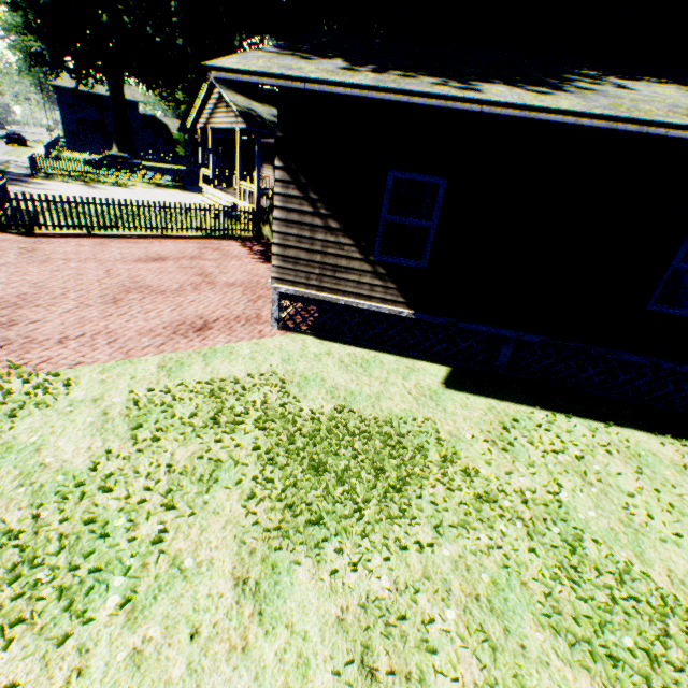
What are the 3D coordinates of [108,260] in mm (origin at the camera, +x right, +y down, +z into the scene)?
(-7186, -2537, 10477)

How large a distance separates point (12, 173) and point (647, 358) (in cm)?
3439

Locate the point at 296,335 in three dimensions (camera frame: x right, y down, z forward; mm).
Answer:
(-1078, -182, 7754)

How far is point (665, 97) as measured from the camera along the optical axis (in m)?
5.30

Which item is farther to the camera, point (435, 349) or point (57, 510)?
point (435, 349)

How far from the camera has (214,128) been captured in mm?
21125

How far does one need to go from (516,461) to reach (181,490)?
15.0 ft

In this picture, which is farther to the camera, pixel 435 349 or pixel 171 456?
pixel 435 349

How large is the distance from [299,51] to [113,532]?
7.80 meters

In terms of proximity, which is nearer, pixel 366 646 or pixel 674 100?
pixel 366 646

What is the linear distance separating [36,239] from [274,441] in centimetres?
1235

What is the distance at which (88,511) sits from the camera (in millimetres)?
3506

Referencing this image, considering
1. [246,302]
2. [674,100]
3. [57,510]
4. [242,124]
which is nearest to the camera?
[57,510]

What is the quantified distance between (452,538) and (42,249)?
13.4 meters

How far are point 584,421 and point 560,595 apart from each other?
3705 millimetres

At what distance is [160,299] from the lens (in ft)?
27.8

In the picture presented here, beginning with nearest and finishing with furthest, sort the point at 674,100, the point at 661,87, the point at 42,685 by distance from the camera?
the point at 42,685 → the point at 674,100 → the point at 661,87

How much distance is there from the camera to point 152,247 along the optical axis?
1234 cm

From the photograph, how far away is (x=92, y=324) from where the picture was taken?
696 cm

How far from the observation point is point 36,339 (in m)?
6.20

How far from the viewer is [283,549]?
3488mm

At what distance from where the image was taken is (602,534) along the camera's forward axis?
4.17 meters

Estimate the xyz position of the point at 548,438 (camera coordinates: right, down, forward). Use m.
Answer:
(3.37, 1.55, 5.66)
